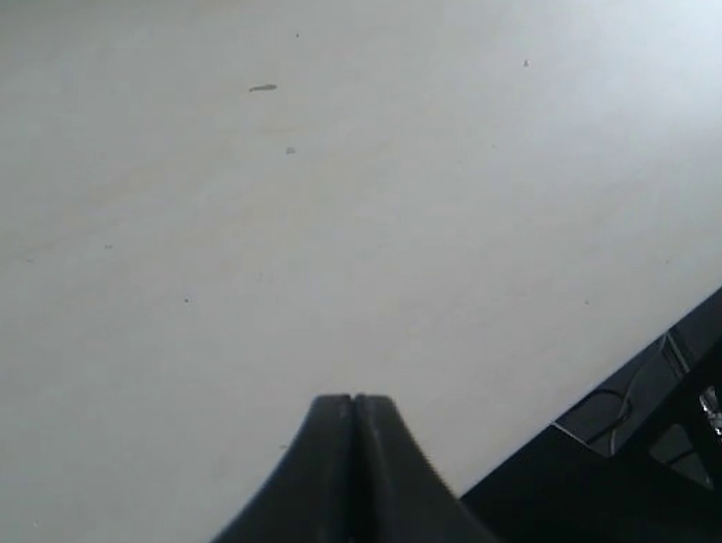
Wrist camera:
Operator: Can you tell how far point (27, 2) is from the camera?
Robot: 11.6 inches
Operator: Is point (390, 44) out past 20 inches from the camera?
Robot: no
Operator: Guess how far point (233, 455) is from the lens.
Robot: 11.8 inches
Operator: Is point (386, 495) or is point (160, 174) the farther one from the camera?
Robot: point (160, 174)
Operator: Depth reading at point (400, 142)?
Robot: 13.7 inches
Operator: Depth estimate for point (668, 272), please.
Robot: 15.4 inches
